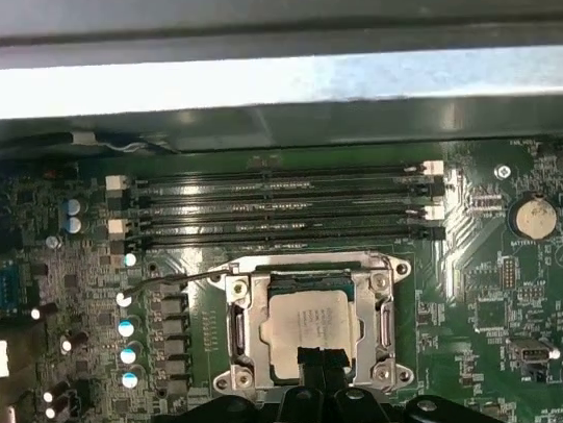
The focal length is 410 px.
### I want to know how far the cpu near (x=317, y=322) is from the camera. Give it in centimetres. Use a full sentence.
In camera coordinates, the cpu near (x=317, y=322) has a depth of 20.4 cm.

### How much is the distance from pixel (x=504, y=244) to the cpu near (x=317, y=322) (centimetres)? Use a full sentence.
The distance of pixel (x=504, y=244) from the cpu near (x=317, y=322) is about 10.4 cm.

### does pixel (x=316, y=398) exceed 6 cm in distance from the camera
Yes

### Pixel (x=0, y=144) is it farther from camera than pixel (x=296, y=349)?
No

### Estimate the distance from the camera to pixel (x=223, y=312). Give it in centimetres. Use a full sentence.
The depth at pixel (x=223, y=312) is 21.4 cm.

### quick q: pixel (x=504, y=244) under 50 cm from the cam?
Yes

